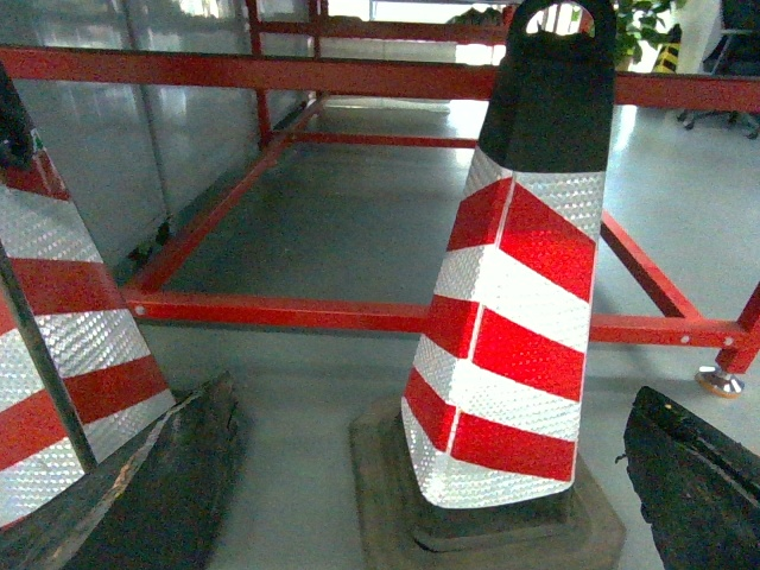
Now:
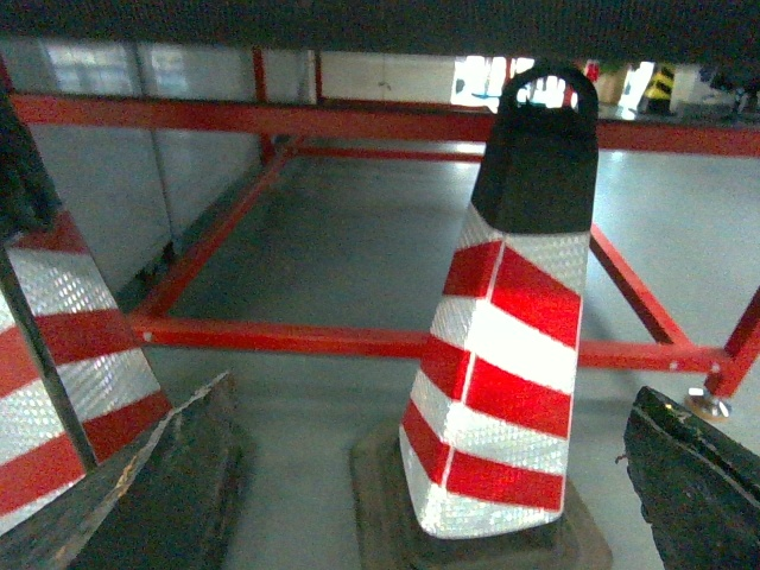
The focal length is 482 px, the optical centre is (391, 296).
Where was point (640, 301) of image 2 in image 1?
[649, 277]
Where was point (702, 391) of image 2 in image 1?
[713, 368]
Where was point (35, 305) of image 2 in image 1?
[10, 247]
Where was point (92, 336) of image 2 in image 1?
[74, 288]
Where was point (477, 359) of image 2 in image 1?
[486, 311]
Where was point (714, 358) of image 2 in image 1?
[727, 331]
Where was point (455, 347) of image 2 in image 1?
[461, 300]
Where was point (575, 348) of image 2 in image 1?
[589, 301]
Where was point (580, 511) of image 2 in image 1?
[590, 485]
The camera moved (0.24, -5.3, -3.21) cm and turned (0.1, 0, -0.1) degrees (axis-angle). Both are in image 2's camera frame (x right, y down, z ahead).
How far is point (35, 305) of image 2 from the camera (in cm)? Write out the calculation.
Match in image 1: (10, 247)
Lens distortion: small
Without the rotation = (10, 247) rotated by (-0.1, 0, 0.1) degrees = (10, 247)
Disparity in y = 247 - 305 = -58 px
Pixels from centre = 247 - 296 = -49 px
Depth = (focal length * move down - pixels from centre * move ahead) / disparity = (482 * (-5.3) - (-49) * (-3.21)) / (-58) = (-2554.6 - 157.29) / (-58) = -2711.89 / (-58) = 46.8 cm
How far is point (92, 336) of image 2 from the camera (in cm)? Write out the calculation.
Match in image 1: (74, 288)
Lens distortion: small
Without the rotation = (74, 288) rotated by (-0.1, 0, 0.1) degrees = (74, 288)
Disparity in y = 288 - 336 = -48 px
Pixels from centre = 288 - 296 = -8 px
Depth = (focal length * move down - pixels from centre * move ahead) / disparity = (482 * (-5.3) - (-8) * (-3.21)) / (-48) = (-2554.6 - 25.68) / (-48) = -2580.28 / (-48) = 53.8 cm
